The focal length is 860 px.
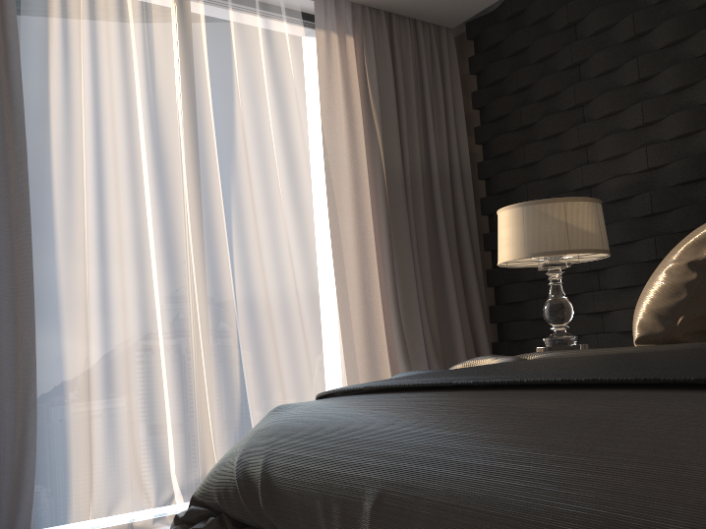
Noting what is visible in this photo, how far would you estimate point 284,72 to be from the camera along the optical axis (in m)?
4.22

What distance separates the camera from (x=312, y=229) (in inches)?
166

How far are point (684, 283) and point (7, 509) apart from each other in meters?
2.40

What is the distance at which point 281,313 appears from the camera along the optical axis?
407 centimetres

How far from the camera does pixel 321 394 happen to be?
2.32 meters

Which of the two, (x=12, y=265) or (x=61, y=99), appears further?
(x=61, y=99)

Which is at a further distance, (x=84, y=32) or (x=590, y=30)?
(x=590, y=30)

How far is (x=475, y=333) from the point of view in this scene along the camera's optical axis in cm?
466

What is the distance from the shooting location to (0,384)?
3.19m

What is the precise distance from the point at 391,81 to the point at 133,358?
201cm

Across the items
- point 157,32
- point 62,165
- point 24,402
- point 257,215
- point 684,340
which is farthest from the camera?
point 257,215

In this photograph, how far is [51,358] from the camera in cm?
338

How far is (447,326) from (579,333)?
2.44 feet

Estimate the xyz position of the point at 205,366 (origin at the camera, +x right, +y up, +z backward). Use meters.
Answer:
(-0.65, -0.45, -3.82)

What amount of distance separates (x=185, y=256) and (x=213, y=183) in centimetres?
37

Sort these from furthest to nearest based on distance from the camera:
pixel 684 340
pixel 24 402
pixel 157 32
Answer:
pixel 157 32
pixel 24 402
pixel 684 340

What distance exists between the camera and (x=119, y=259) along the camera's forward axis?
358 cm

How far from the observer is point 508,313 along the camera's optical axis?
460 cm

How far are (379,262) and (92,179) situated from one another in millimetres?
1479

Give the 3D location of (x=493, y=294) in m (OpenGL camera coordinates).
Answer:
(0.79, -0.17, -4.81)

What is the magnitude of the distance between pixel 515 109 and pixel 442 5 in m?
0.68

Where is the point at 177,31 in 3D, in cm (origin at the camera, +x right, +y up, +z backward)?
(-79, 104, -396)

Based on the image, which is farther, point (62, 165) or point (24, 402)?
point (62, 165)
